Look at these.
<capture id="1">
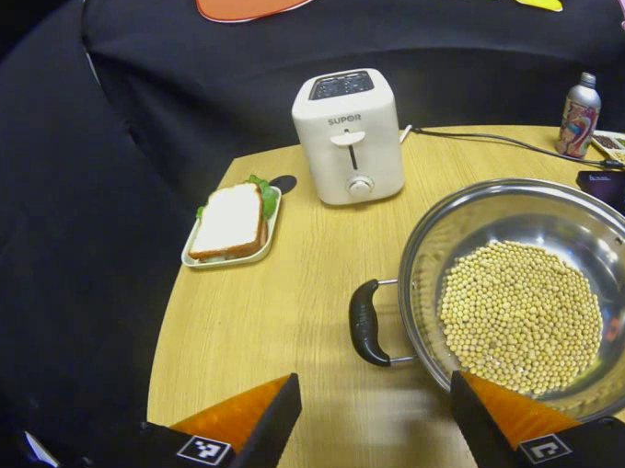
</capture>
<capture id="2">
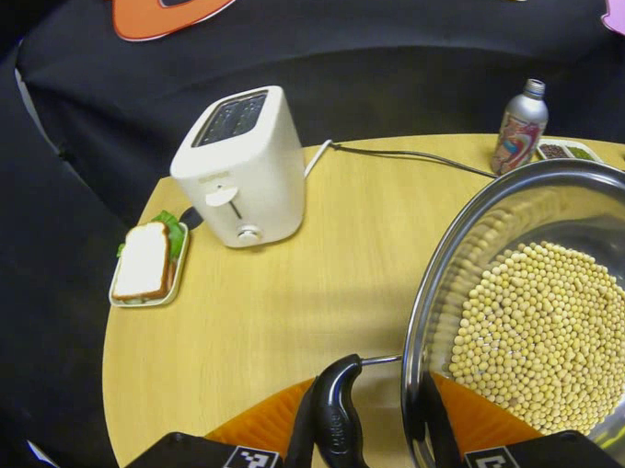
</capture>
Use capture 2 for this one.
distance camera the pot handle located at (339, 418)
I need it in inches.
3.9
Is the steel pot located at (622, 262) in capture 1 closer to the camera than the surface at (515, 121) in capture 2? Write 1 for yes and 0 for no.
1
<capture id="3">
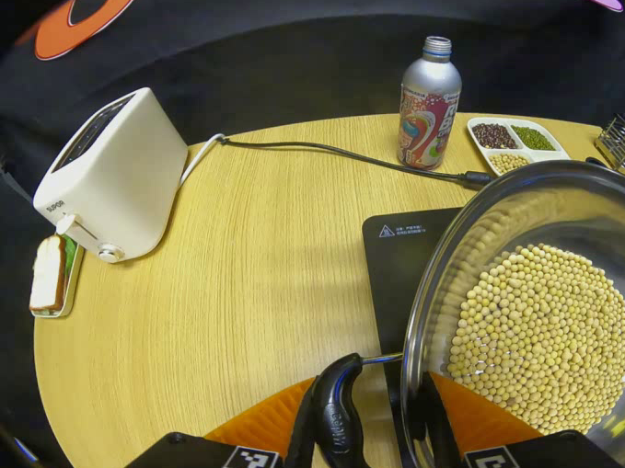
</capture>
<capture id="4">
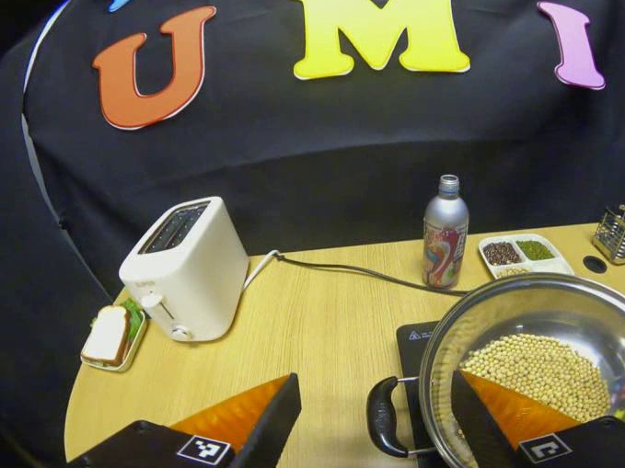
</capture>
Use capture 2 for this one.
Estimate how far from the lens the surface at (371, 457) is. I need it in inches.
8.0
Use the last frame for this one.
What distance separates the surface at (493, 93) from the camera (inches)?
17.3
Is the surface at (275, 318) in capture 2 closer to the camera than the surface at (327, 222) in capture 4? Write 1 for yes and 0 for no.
1
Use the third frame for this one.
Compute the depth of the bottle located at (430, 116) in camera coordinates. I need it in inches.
10.5
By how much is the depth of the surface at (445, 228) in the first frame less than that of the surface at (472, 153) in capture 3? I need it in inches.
3.9
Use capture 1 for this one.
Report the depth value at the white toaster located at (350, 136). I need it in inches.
12.4
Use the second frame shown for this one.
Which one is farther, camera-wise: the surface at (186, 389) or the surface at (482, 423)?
surface at (186, 389)
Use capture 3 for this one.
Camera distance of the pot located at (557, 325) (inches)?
5.6
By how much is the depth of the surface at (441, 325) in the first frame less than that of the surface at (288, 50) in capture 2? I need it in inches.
6.9
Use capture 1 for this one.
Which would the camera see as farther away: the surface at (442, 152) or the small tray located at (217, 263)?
surface at (442, 152)
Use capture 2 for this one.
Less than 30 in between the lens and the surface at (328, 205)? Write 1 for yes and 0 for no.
1
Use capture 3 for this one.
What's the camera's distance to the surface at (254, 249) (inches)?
12.8
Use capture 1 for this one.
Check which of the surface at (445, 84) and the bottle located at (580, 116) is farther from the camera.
surface at (445, 84)
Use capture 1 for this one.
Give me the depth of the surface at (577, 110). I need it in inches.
11.6
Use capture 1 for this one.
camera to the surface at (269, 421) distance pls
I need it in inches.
3.8
